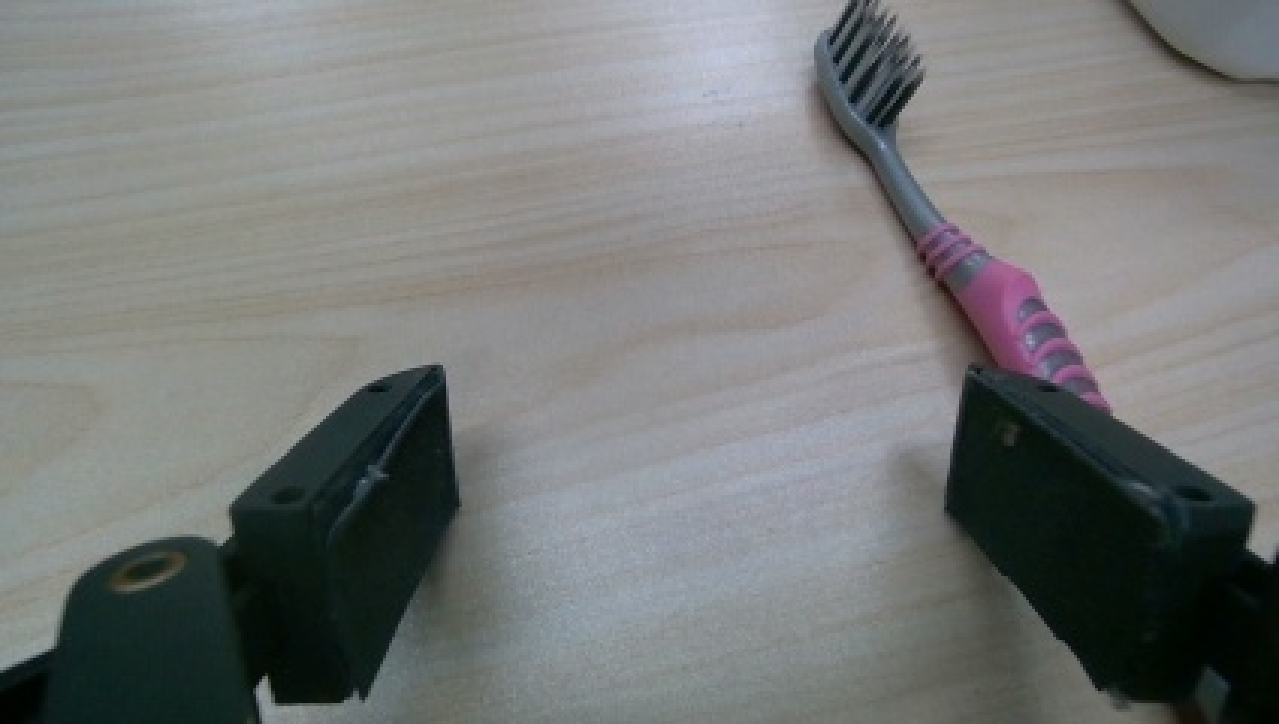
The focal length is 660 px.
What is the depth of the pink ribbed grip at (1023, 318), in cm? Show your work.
Actual span: about 1.1 cm
Edge pixels: (989, 345), (1044, 303)
Span in pixels = sqrt((1044 - 989)^2 + (345 - 303)^2) = 69 px
Distance = focal length * actual span / span in pixels = 660 * 1.1 / 69 = 10.5 cm
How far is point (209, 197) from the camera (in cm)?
13.1
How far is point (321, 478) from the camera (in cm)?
6.2
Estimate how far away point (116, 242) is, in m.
0.126
